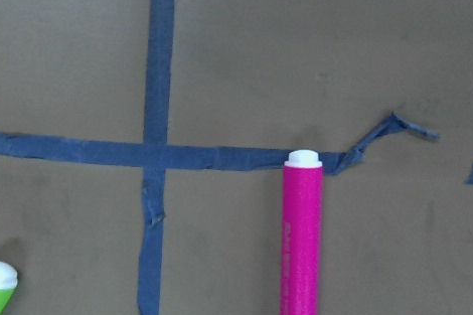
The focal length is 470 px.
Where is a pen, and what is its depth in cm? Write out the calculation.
Position in the image: (302, 167)
Edge pixels: (281, 286), (316, 287)
Span in the image = √((316 - 281)² + (287 - 286)²) = 35 px
Physical span ≈ 1.5 cm
Distance = focal length · physical span / span in the image = 470 · 1.5 / 35 = 20.1 cm
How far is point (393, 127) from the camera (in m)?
0.196
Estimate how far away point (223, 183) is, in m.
0.199
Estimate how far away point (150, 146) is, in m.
0.197
